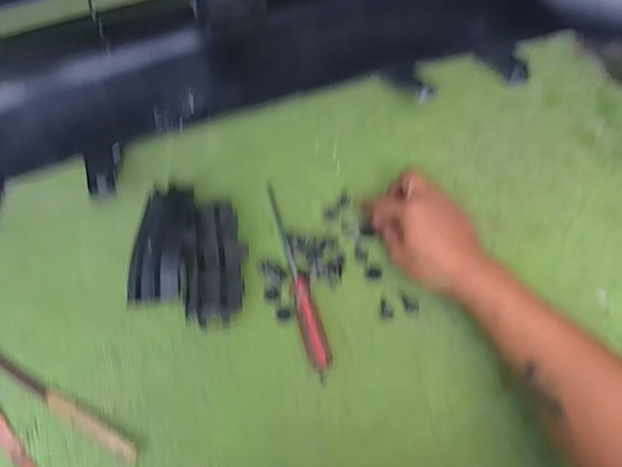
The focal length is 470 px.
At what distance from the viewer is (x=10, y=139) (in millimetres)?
589

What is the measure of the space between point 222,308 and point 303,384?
111mm

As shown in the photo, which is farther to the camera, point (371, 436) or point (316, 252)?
point (316, 252)

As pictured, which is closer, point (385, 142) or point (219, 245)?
point (219, 245)

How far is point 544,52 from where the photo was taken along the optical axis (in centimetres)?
69.2

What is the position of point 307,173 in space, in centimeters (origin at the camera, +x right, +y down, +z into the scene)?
(-0.4, -7.5, 58.8)

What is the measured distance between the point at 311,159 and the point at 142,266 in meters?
0.241

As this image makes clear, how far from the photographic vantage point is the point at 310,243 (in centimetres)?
53.0

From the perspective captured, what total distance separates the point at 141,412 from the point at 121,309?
10.6 centimetres

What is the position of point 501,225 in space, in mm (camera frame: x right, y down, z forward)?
(220, -9, 548)

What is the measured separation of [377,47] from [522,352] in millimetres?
487

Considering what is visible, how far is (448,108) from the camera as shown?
611mm

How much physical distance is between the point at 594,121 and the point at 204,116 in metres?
0.510

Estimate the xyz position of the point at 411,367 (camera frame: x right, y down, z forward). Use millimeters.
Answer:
(104, 138, 490)

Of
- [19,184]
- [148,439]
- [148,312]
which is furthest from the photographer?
[19,184]

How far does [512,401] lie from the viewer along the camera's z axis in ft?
1.550

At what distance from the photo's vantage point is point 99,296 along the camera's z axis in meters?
0.494

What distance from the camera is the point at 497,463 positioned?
1.510 ft

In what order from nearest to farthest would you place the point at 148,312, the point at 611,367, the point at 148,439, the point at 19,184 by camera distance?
the point at 611,367
the point at 148,439
the point at 148,312
the point at 19,184

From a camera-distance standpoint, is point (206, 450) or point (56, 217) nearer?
point (206, 450)

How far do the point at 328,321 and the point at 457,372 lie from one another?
14.1 centimetres

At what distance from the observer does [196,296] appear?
1.598 feet

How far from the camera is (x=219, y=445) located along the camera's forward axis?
0.448m
